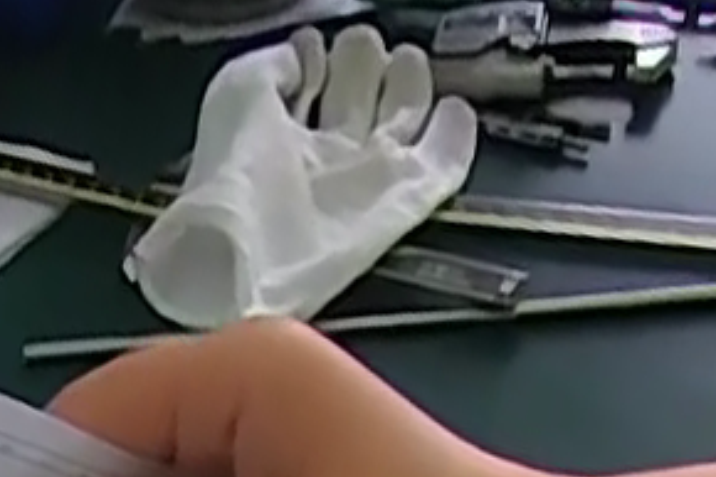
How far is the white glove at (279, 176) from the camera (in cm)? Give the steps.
Edges: (145, 300), (425, 53)
Real size ~ 13.0 cm
Size in pixels = sqrt((425 - 145)**2 + (300 - 53)**2) = 373 px
Focal length ~ 1520 px
Distance from the camera = focal length * real size / size in pixels = 1520 * 13.0 / 373 = 53.0 cm
